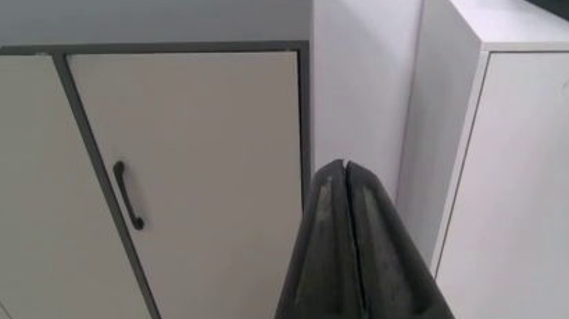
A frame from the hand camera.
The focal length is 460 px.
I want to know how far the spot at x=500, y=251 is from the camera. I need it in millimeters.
Roughly 576 mm.

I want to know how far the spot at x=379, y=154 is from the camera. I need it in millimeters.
Roughly 816 mm.

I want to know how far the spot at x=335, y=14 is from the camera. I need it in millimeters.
Roughly 707 mm.

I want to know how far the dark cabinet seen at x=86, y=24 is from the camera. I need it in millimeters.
Roughly 511 mm.

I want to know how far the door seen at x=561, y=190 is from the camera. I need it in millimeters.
Roughly 515 mm.

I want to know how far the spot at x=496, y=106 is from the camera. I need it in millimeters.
Roughly 465 mm.

